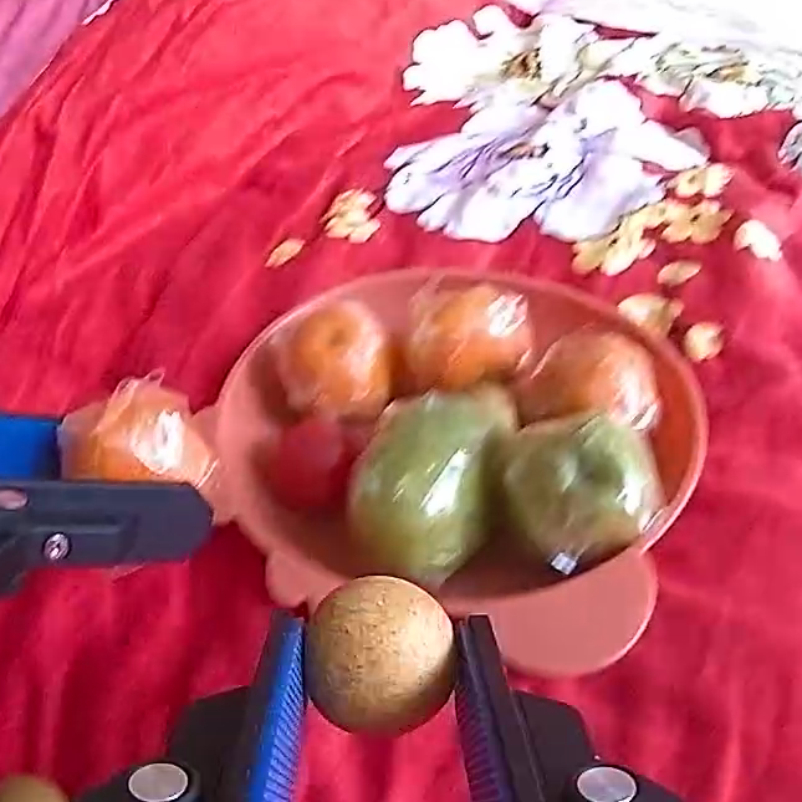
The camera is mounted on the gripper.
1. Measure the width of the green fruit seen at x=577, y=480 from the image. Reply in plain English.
The span of the green fruit seen at x=577, y=480 from edge to edge is 4.0 centimetres.
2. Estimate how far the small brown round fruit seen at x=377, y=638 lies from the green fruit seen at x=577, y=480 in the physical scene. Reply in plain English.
The vector from the green fruit seen at x=577, y=480 to the small brown round fruit seen at x=377, y=638 has a length of 9.0 centimetres.
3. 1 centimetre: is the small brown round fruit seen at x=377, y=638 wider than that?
yes
